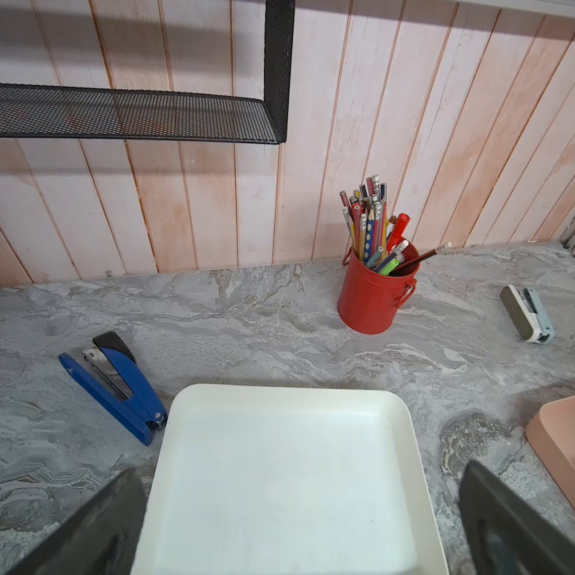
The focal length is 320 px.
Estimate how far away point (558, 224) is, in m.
0.707
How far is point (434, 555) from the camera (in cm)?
29.4
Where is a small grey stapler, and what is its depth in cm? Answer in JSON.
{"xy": [526, 315], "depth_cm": 50.5}
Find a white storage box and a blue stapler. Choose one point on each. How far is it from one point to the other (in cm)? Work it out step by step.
White storage box: pixel (288, 472), depth ≈ 34.7 cm
Blue stapler: pixel (118, 384), depth ≈ 37.1 cm
Offset in the image plane ≈ 21.4 cm
Depth offset = 37.1 − 34.7 = 2.4 cm
Straight-line distance = √(offset in the image plane² + depth offset²) = √(21.4² + 2.4²) = 21.5 cm
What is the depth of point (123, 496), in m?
0.083
